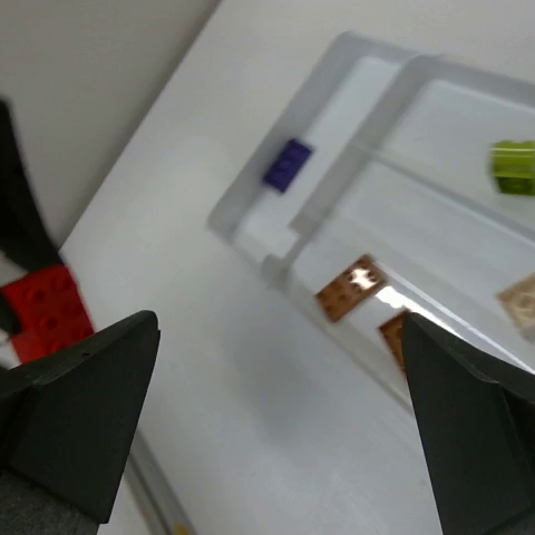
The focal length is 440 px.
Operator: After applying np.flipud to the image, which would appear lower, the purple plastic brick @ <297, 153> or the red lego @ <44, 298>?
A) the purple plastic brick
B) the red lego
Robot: A) the purple plastic brick
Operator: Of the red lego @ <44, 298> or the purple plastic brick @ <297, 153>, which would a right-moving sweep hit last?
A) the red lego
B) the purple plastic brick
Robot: B) the purple plastic brick
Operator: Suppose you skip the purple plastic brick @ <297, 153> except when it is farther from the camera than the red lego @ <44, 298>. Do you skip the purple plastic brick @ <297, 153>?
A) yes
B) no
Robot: B) no
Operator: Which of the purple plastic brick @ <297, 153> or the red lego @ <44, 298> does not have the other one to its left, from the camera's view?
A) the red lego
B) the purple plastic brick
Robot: A) the red lego
